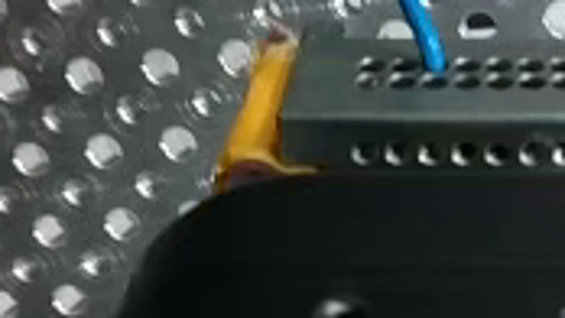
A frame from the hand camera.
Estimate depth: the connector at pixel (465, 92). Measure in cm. About 11.2 cm.
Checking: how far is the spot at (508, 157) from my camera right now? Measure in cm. About 11.1 cm.
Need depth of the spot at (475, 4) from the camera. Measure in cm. About 22.5 cm.
